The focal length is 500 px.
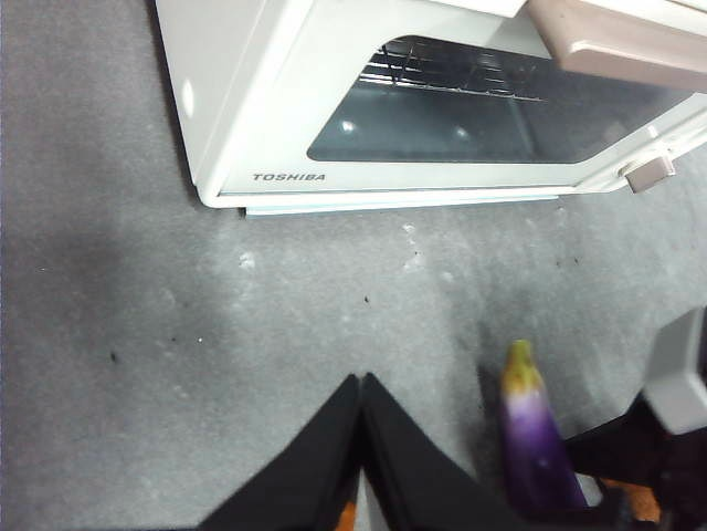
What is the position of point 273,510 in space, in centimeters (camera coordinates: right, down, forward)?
(-1.2, 3.4, 7.0)

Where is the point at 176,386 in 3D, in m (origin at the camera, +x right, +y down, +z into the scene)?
(-0.093, 0.060, 0.252)

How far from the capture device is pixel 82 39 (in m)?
0.300

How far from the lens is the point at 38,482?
0.698 feet

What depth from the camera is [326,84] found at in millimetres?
194

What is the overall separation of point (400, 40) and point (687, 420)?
0.651 ft

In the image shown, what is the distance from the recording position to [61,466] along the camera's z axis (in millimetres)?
219

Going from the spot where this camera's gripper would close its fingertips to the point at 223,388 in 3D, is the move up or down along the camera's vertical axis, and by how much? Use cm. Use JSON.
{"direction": "down", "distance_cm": 3.4}

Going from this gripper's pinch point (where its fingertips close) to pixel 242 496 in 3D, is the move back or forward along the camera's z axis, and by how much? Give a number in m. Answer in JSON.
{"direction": "back", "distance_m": 0.048}

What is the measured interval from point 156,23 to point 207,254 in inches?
6.48

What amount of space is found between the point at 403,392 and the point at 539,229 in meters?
0.207

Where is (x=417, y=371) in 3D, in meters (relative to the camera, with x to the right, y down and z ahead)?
(0.035, 0.067, 0.321)

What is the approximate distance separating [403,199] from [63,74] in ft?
0.697

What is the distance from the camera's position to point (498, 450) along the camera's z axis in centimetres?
32.7

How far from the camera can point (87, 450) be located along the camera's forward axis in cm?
22.5

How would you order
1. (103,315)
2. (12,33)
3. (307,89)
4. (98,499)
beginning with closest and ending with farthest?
1. (307,89)
2. (98,499)
3. (103,315)
4. (12,33)

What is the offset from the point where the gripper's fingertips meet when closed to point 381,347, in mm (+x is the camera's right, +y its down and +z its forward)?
(11, 22, 192)

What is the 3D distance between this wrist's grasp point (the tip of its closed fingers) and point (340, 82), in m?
0.124

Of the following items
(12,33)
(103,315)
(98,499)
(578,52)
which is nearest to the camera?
(578,52)

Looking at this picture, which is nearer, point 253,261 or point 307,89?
point 307,89

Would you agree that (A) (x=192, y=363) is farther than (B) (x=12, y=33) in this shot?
No

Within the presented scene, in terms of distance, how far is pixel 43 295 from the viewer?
240 millimetres

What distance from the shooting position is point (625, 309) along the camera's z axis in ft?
1.465

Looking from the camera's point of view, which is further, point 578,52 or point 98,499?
point 98,499

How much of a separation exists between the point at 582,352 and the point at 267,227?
0.267 m

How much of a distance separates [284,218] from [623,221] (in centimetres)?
35.6

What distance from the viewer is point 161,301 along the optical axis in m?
0.264
